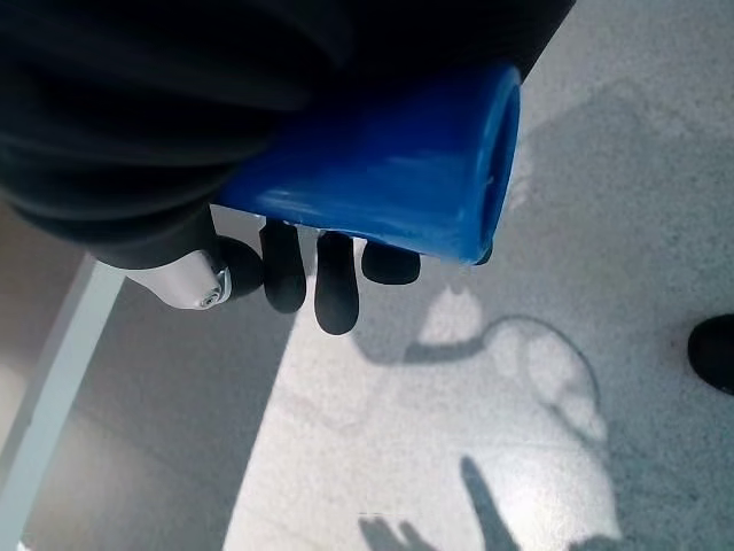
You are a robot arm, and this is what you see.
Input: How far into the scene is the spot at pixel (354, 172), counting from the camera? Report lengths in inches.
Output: 2.9 inches.
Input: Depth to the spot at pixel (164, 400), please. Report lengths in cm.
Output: 49.1 centimetres.
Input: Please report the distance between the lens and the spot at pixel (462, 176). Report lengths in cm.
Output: 6.7 centimetres.
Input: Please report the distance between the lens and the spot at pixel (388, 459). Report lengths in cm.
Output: 37.6 centimetres.
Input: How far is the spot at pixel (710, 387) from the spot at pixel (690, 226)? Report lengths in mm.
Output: 152 millimetres.
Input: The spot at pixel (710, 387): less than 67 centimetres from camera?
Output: Yes.
